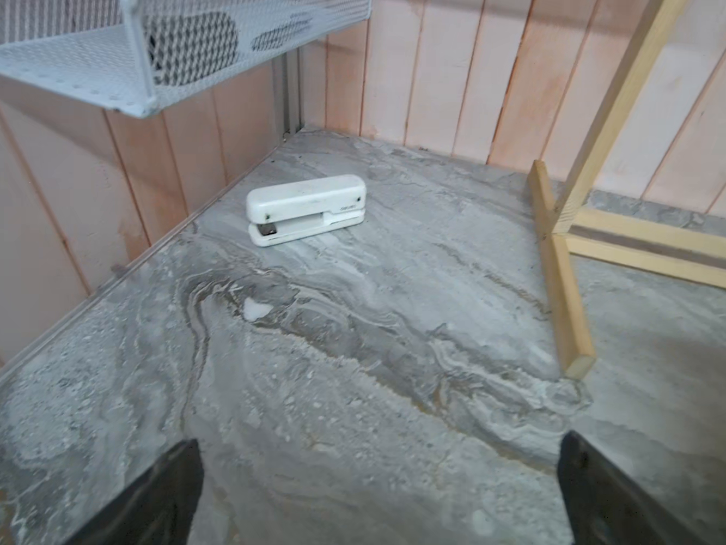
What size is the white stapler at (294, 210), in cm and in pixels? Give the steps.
Real size ≈ 10.0 cm
Opposite edges: (249, 219), (365, 197)
Apparent size = √((365 - 249)² + (219 - 197)²) = 118 px
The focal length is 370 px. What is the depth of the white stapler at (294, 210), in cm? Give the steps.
Distance from the camera = focal length · real size / apparent size = 370 · 10.0 / 118 = 31.4 cm
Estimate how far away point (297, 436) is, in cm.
19.6
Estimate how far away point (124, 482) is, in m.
0.173
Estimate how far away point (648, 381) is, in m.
0.247
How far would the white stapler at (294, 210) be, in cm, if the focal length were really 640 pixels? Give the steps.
Distance from the camera = focal length · real size / apparent size = 640 · 10.0 / 118 = 54.2 cm
